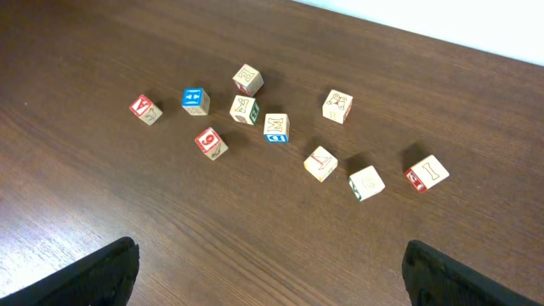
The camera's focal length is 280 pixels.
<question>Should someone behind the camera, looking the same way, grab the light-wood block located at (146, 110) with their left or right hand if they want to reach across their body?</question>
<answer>Right.</answer>
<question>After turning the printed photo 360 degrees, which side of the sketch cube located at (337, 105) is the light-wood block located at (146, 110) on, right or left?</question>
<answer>Left.</answer>
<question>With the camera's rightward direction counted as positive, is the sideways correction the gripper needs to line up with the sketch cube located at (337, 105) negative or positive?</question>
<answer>Positive.</answer>
